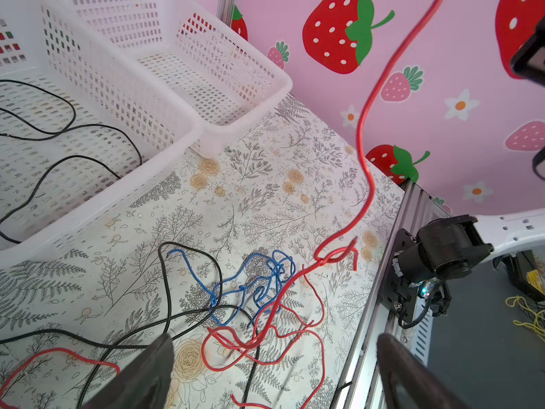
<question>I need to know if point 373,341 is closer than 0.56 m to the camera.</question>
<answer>yes</answer>
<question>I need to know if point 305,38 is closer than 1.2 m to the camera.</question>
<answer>yes</answer>
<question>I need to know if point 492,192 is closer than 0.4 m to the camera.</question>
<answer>no</answer>
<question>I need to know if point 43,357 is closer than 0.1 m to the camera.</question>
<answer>no</answer>
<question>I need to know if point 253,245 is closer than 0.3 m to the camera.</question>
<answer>no</answer>
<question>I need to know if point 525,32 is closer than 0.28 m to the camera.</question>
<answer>no</answer>
